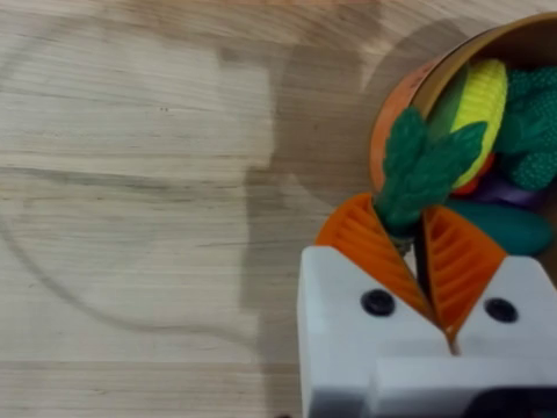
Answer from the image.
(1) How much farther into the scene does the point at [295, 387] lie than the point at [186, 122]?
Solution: 1.7 in, approximately.
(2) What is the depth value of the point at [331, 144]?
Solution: That's 10.7 in.
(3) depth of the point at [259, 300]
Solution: Somewhere near 11.3 in.
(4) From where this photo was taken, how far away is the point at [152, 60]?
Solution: It's 9.8 in away.
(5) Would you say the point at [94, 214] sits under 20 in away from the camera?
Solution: yes
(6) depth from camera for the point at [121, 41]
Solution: The point at [121, 41] sits about 9.7 in away.
